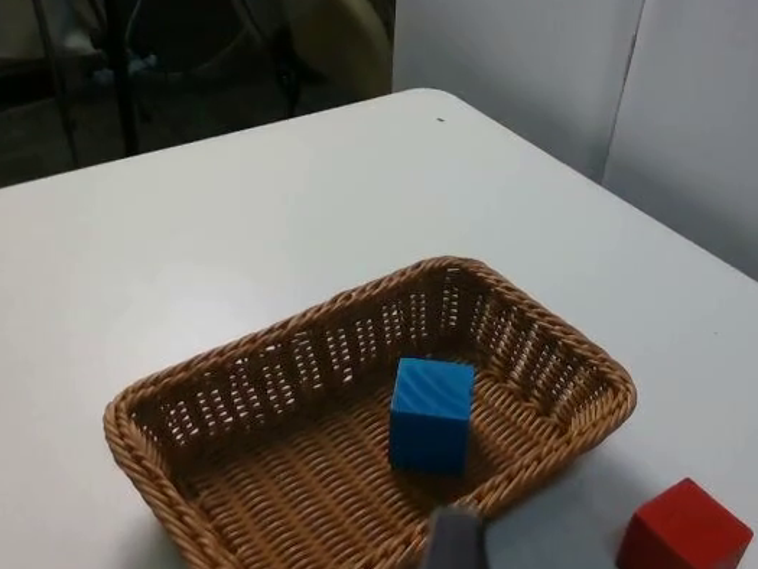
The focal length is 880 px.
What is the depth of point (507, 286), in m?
0.63
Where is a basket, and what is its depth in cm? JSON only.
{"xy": [124, 432], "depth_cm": 50.3}
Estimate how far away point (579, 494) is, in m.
0.58
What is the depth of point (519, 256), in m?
0.79
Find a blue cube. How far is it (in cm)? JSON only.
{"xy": [432, 413], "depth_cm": 53.2}
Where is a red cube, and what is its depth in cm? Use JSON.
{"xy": [683, 546], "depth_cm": 48.8}
